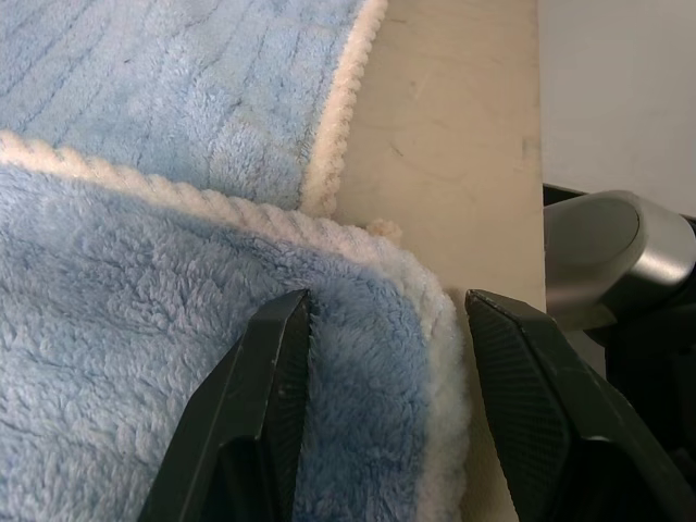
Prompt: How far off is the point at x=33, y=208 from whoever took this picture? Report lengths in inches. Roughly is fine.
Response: 4 in, roughly.

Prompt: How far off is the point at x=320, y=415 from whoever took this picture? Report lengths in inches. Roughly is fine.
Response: 4 in, roughly.

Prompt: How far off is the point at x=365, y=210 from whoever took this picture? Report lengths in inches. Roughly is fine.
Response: 5 in, roughly.

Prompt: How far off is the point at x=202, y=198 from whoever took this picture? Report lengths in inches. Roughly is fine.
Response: 4 in, roughly.

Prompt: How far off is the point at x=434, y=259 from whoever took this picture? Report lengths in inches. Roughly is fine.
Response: 4 in, roughly.

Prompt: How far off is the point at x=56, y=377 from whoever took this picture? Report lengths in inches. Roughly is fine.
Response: 3 in, roughly.

